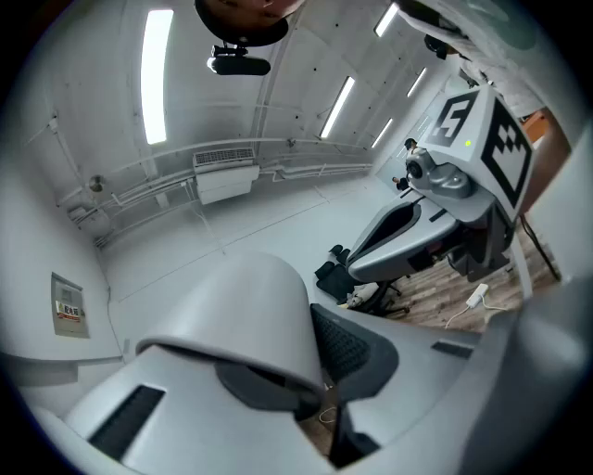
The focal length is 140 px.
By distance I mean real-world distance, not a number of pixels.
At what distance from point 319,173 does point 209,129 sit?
2428 millimetres

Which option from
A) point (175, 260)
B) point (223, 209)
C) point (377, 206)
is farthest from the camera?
point (377, 206)

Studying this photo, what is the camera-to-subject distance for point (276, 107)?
6.504 ft

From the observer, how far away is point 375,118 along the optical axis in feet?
12.211

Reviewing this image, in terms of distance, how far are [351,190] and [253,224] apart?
130.93 inches

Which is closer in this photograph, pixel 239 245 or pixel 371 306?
pixel 371 306

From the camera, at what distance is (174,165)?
1571mm

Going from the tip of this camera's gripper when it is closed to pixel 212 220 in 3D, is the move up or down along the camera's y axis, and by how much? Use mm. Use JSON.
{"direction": "up", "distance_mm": 308}

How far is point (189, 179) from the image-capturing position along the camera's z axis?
1.641 meters

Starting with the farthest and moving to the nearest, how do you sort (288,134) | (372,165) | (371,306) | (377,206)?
1. (372,165)
2. (377,206)
3. (288,134)
4. (371,306)

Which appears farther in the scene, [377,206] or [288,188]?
[377,206]

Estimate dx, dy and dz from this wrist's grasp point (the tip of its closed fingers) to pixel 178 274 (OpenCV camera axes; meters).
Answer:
(-1.536, 0.432, 1.326)

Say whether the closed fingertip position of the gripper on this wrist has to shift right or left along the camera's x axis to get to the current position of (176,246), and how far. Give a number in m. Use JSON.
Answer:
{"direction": "left", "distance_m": 1.712}

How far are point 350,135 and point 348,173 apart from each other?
1401mm

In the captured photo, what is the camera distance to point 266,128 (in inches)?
90.80

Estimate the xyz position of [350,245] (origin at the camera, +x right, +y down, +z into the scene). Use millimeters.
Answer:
(1080, 188, 2761)

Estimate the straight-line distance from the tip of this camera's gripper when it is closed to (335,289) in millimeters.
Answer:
1884

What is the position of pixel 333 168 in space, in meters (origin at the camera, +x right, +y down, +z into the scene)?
(0.944, -1.829, 3.492)

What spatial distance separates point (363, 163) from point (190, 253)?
596.8 centimetres

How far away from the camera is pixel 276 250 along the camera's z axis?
214.0cm

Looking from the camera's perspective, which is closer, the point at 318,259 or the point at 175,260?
the point at 175,260

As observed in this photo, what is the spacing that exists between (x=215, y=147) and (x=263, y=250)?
6.094ft

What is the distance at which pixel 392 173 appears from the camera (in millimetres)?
4865

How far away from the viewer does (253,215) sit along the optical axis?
2353 millimetres

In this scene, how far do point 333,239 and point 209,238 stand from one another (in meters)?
2.137

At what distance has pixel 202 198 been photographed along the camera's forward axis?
181.3 centimetres

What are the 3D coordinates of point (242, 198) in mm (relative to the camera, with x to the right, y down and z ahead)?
(-1053, -723, 2493)
